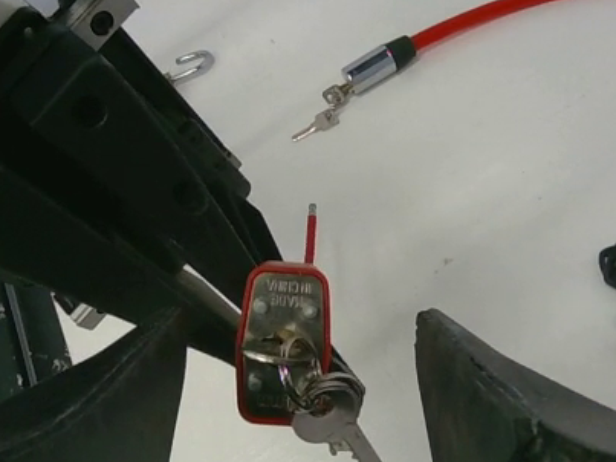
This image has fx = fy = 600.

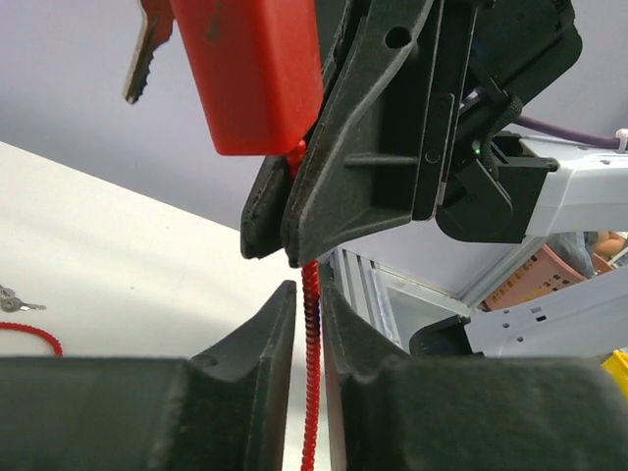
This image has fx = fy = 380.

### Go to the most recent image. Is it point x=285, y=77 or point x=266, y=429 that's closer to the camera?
Point x=266, y=429.

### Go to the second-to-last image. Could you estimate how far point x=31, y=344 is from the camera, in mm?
I'd estimate 483 millimeters.

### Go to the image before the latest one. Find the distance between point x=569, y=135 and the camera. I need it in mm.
Approximately 416 millimeters.

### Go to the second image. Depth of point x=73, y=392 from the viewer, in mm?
The depth is 32 millimeters.

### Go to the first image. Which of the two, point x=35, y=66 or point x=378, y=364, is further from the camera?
Point x=378, y=364 sits farther back.

